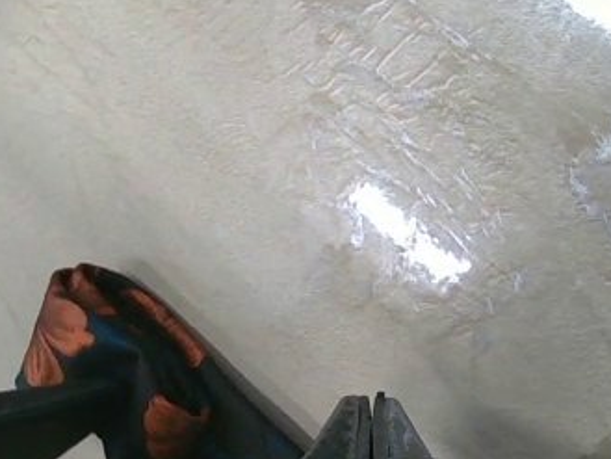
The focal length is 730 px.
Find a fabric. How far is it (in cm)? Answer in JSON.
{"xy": [188, 437], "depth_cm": 19.5}
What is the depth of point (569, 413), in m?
0.161
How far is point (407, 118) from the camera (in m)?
0.169
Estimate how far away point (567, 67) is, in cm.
15.0
